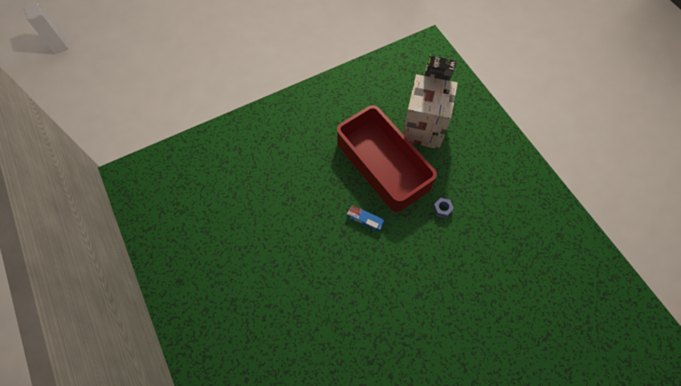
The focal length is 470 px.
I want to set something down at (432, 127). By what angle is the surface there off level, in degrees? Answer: 90 degrees.
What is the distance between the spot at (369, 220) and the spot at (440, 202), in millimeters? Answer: 142 millimeters.
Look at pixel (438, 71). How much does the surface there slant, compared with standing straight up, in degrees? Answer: 23 degrees.
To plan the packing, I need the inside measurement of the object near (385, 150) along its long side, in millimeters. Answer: 190 millimeters.
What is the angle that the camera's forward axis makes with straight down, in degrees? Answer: 25 degrees.
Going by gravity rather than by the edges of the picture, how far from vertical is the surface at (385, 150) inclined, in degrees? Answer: 90 degrees.
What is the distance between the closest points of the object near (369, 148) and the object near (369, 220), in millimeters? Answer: 29 millimeters.
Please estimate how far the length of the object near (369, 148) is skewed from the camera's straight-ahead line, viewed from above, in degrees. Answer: 35 degrees.
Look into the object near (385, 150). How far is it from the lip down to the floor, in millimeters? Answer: 47 millimeters.
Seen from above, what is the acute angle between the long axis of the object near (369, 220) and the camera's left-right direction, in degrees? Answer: 27 degrees.
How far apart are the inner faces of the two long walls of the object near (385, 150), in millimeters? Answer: 88 millimeters.
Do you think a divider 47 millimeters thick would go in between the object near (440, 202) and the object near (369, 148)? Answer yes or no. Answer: No.
